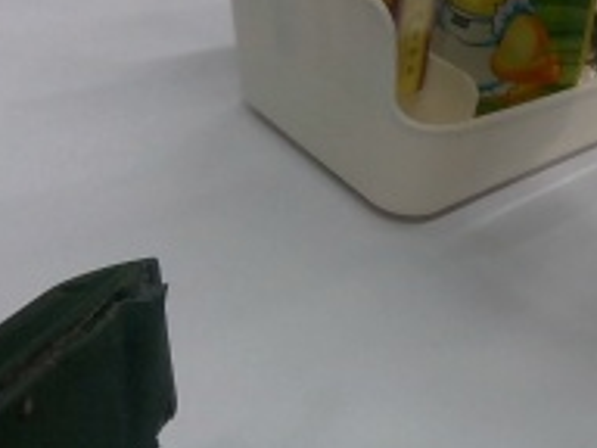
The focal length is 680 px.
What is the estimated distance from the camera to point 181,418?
20.6cm

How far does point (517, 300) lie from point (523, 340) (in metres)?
0.021

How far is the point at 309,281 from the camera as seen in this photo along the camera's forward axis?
0.832 feet

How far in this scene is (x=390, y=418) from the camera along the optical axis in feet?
0.676

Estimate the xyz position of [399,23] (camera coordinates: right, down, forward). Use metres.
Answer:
(0.042, -0.083, 0.282)

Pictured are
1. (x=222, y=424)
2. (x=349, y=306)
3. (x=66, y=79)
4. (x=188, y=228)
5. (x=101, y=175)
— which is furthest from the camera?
(x=66, y=79)

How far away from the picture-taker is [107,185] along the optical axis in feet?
0.964

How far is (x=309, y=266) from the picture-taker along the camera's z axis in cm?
26.0

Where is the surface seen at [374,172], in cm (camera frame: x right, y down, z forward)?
(3.1, -2.1, 27.4)

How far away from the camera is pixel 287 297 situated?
0.247m

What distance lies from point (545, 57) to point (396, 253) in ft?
0.342

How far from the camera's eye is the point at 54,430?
0.069m

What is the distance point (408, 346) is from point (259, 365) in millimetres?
50

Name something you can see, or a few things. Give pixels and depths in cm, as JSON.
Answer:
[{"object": "white bin", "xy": [340, 79], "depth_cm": 26.4}]

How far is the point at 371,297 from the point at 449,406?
54mm

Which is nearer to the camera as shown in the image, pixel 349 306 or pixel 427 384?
pixel 427 384

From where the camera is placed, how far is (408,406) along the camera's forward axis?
8.25 inches

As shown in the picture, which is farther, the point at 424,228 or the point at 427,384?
the point at 424,228
